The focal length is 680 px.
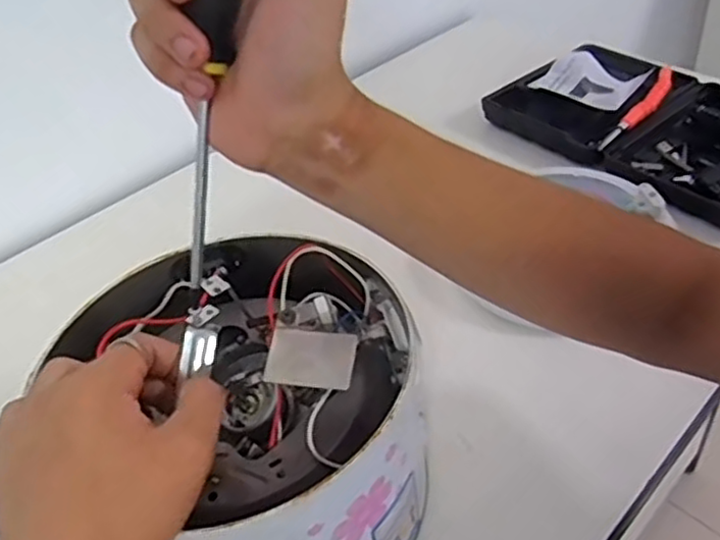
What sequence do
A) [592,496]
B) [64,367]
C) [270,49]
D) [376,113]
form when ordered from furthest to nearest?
[592,496] > [64,367] > [376,113] > [270,49]

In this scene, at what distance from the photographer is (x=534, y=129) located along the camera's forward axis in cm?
75.4

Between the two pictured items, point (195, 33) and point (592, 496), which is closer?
point (195, 33)

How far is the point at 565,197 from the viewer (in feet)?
1.256

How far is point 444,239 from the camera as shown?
0.356 metres

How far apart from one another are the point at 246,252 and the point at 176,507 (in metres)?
0.212

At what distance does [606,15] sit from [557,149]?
3.068 feet

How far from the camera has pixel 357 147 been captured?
318 mm

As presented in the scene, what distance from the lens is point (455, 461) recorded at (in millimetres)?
486

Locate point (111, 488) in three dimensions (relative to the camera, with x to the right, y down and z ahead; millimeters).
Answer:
(-101, 89, 290)

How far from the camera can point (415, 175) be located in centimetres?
33.4

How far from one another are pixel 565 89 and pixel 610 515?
0.501 meters

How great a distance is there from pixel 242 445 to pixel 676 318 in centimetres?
25.2

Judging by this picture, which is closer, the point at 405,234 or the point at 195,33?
the point at 195,33

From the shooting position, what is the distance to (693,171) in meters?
0.660

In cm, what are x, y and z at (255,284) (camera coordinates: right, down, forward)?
(-7.2, 1.0, 48.3)

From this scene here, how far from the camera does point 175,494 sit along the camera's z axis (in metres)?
0.304

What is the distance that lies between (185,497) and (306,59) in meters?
0.196

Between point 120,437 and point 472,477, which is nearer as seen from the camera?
point 120,437

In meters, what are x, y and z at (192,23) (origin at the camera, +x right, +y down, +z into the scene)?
(-0.072, -0.106, 0.299)

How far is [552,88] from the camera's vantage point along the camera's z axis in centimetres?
77.9

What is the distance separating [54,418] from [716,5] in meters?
1.510

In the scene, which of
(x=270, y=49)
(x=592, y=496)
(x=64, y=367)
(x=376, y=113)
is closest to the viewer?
(x=270, y=49)
